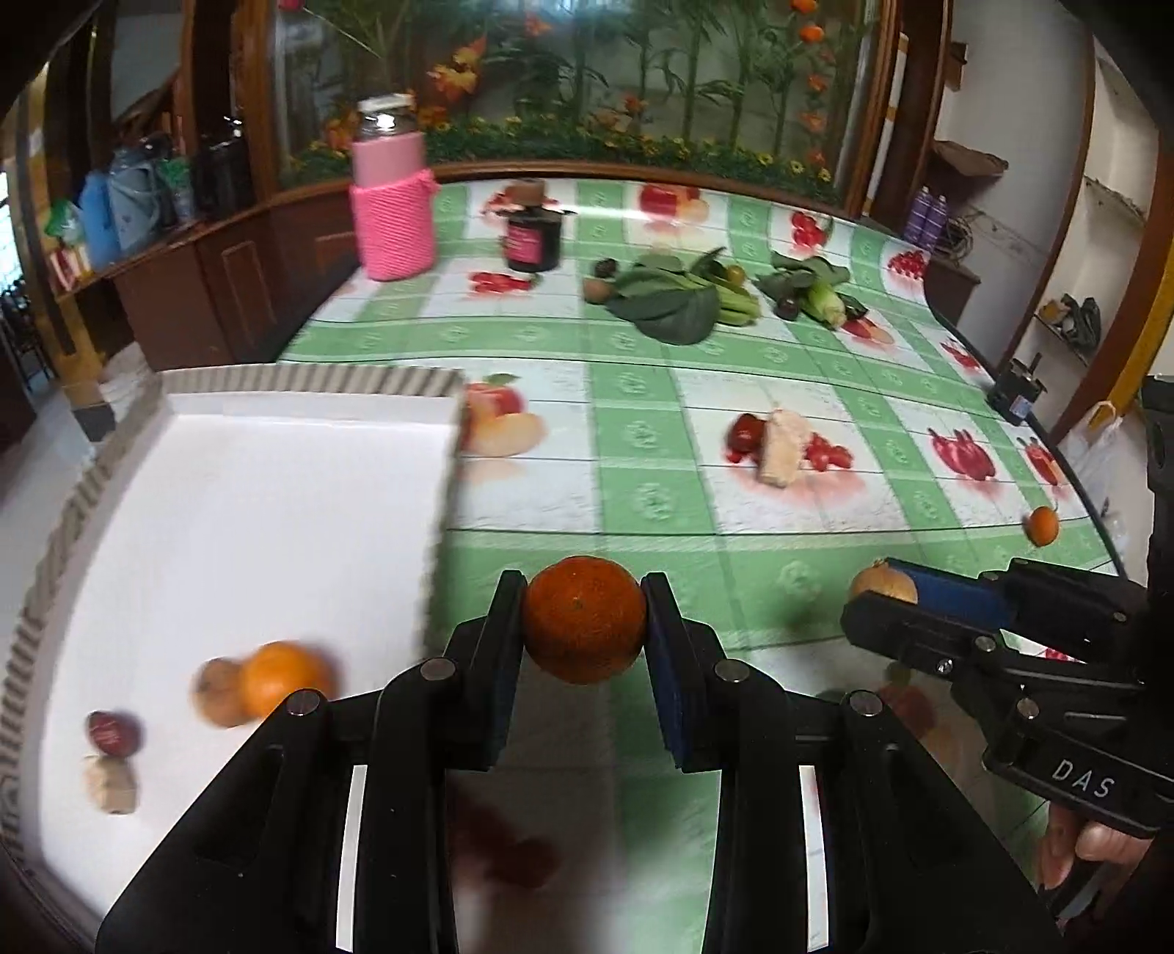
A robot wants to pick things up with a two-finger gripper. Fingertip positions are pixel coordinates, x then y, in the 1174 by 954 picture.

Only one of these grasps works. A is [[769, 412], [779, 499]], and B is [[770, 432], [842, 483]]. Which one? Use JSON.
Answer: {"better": "A", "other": "finger_hits_object"}

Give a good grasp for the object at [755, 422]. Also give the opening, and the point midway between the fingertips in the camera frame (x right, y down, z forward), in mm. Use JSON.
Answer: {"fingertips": [[716, 408], [822, 491]], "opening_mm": 84, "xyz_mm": [111, -19, 253]}

